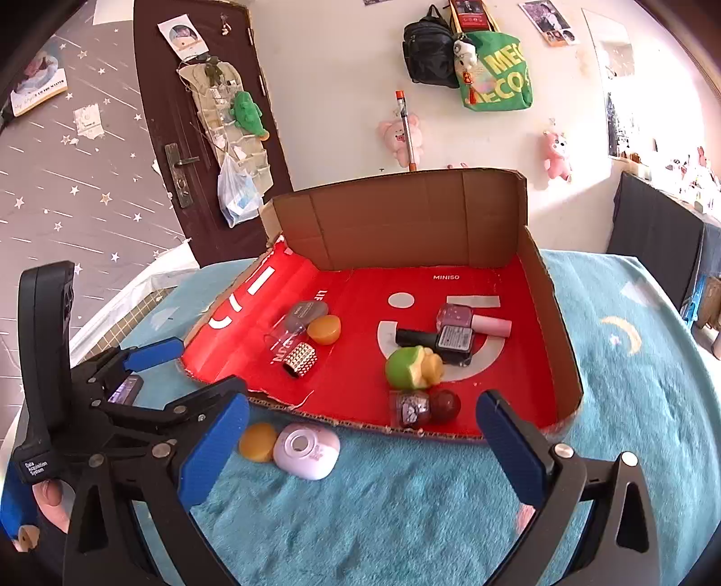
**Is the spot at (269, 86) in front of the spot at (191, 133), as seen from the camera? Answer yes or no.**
no

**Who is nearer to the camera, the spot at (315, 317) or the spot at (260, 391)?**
Going with the spot at (260, 391).

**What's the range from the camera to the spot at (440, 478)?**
Close to 16.7 centimeters.

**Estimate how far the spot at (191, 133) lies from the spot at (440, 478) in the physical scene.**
Around 123.1 centimeters.

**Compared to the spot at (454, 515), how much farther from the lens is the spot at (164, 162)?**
Around 53.6 centimeters, I think.

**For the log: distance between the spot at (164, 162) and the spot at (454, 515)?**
Estimated: 113.8 centimeters.

